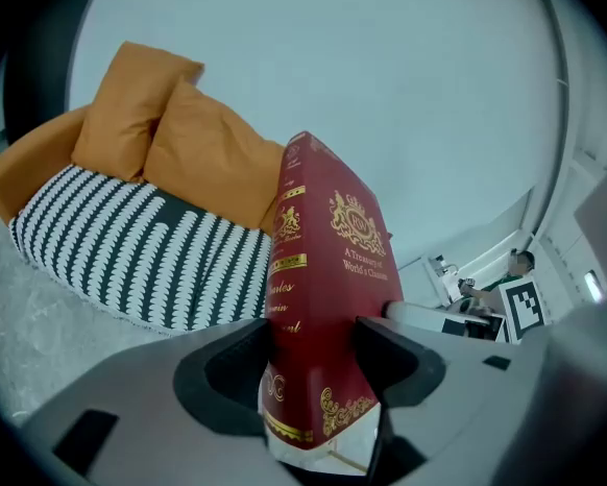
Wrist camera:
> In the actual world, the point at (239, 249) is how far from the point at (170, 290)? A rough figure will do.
269 millimetres
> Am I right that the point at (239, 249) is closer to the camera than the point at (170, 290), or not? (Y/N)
N
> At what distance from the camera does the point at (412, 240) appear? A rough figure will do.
1128 millimetres
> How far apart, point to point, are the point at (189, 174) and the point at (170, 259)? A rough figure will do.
274 millimetres
